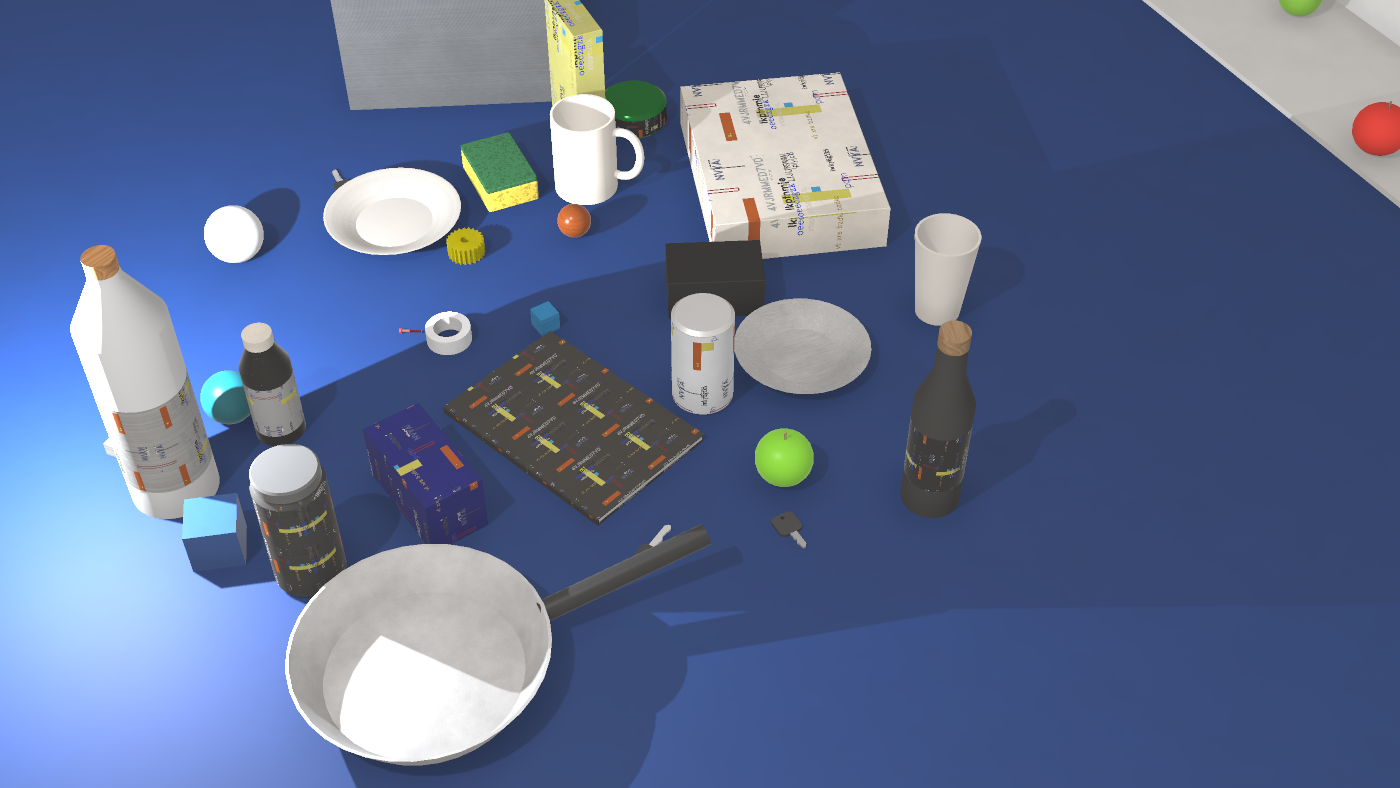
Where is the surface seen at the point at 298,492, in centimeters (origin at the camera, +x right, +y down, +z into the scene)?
(-36.2, 8.9, 149.3)

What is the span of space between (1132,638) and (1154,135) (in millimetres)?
801

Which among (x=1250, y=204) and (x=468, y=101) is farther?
(x=468, y=101)

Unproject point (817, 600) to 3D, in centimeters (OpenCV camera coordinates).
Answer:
(11.3, 19.9, 159.8)

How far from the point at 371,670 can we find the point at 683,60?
102.6 centimetres

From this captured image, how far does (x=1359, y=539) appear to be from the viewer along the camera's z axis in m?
1.653

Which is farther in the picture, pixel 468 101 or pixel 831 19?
pixel 831 19

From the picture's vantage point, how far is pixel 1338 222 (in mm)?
1995

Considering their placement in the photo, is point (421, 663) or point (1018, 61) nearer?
point (421, 663)

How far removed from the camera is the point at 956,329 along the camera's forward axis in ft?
5.010

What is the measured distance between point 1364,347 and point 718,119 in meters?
0.795

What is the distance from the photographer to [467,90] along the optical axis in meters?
2.138

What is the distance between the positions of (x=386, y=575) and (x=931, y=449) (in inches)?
21.13

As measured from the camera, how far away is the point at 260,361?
1658 mm

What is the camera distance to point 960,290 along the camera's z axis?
1.829m

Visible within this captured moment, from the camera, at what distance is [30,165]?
206.3 cm

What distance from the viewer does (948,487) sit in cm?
163.9
